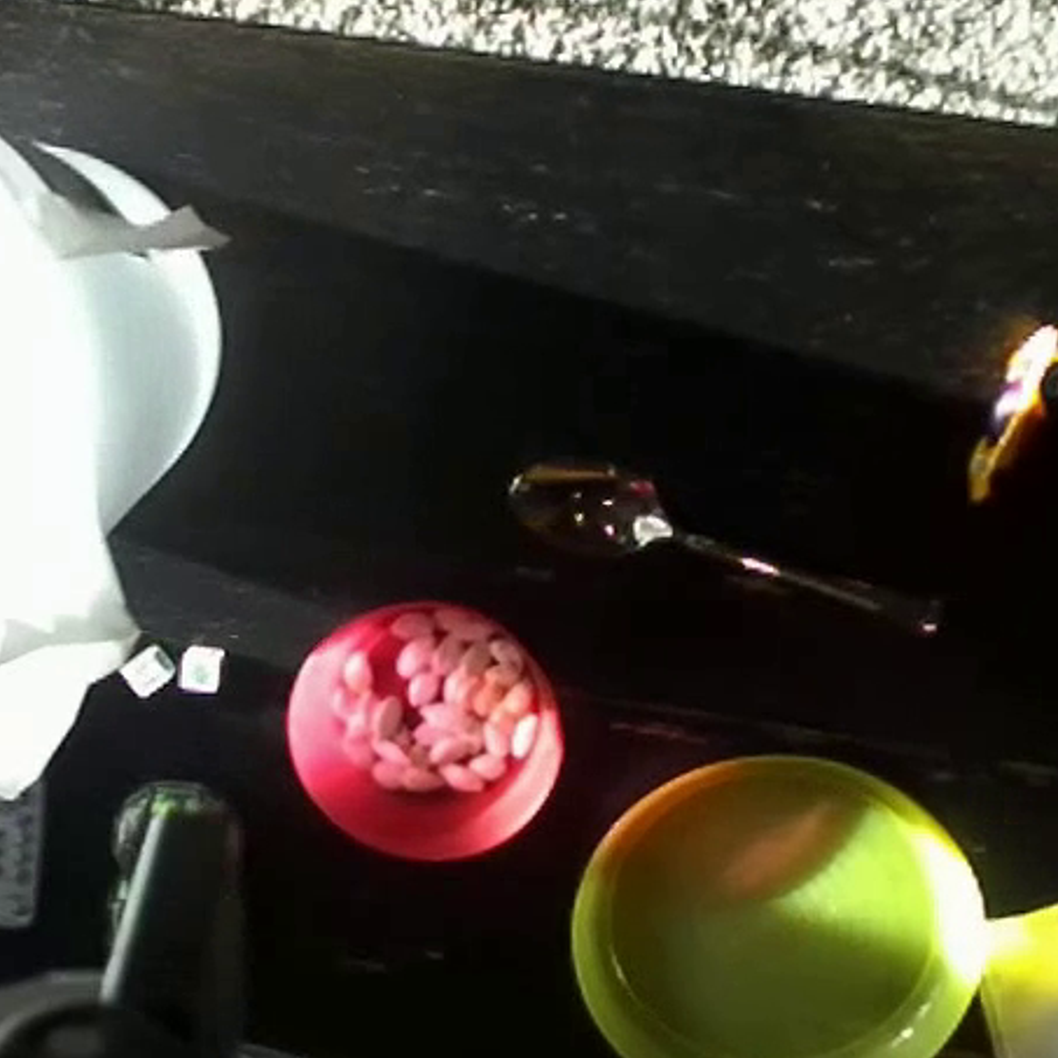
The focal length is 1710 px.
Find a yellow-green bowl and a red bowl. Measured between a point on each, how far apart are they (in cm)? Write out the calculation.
Yellow-green bowl: pixel (778, 893), depth ≈ 81.3 cm
Red bowl: pixel (416, 823), depth ≈ 79.5 cm
Offset in the image plane ≈ 17.6 cm
Depth offset = 81.3 − 79.5 = 1.8 cm
Total distance = √(offset in the image plane² + depth offset²) = √(17.6² + 1.8²) = 17.7 cm
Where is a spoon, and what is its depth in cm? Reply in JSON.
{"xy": [592, 512], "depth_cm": 76.5}
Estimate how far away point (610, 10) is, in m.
1.11
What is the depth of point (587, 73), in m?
0.71
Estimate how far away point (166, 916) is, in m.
0.14
